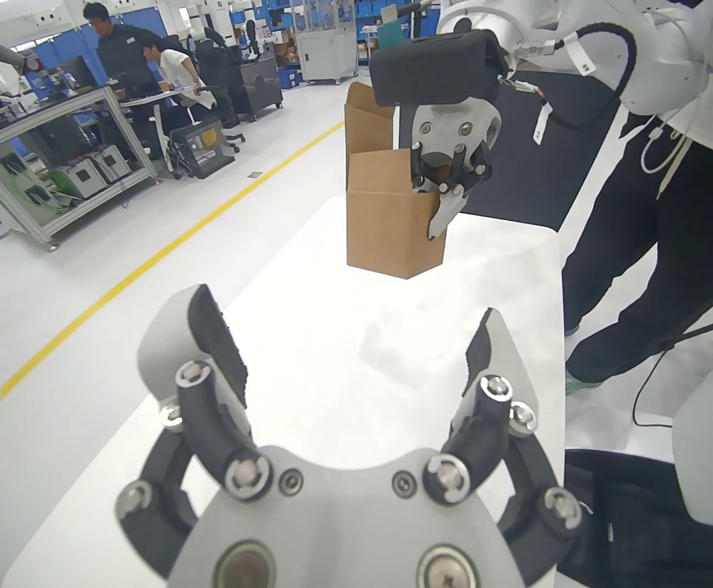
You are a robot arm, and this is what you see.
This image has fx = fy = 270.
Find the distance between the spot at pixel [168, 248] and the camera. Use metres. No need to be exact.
1.87 m or so.
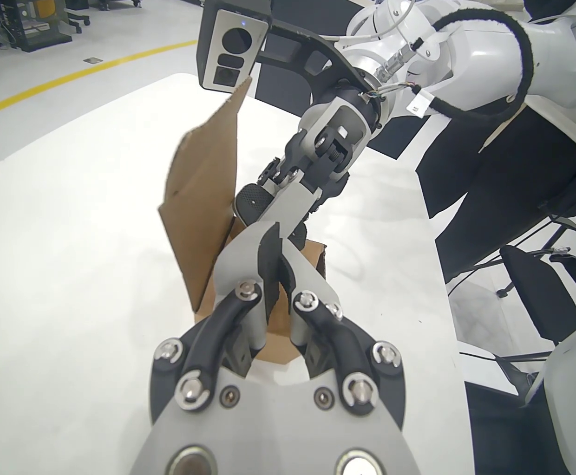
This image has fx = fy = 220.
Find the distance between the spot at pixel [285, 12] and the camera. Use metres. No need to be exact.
0.77 m or so.
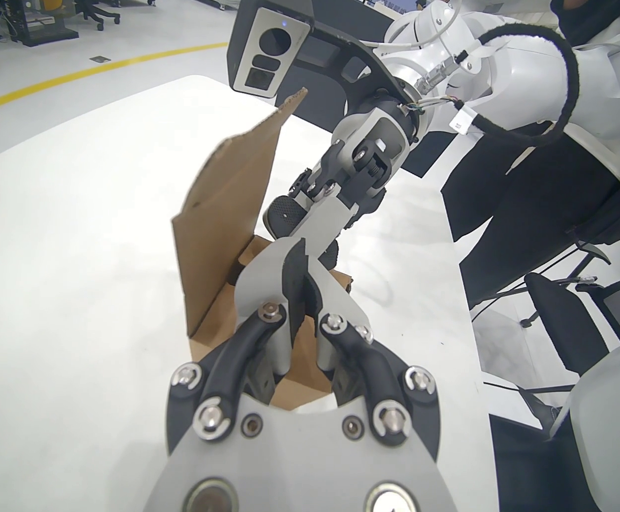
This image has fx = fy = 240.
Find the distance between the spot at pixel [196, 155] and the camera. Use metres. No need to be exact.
0.33 m or so.
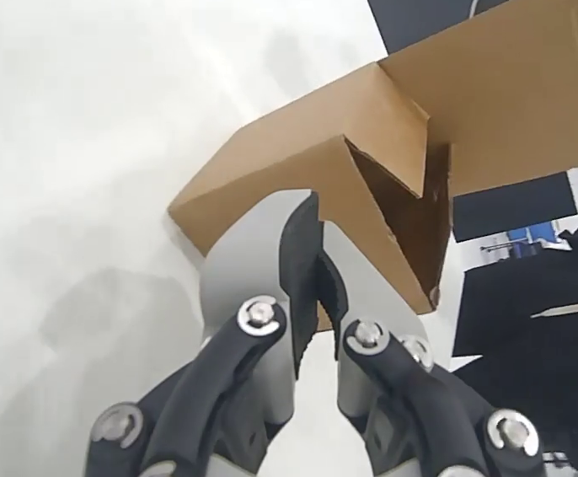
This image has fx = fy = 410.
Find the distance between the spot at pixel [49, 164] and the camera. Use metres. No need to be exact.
0.14 m or so.
